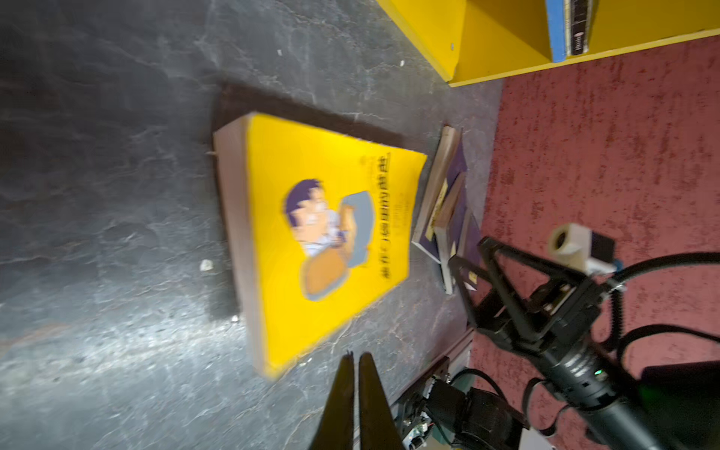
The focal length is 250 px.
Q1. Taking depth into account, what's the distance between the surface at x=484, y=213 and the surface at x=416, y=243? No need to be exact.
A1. Looks like 45 centimetres.

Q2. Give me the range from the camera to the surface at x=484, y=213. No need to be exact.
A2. Roughly 72 centimetres.

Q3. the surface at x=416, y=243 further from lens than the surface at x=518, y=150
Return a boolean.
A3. False

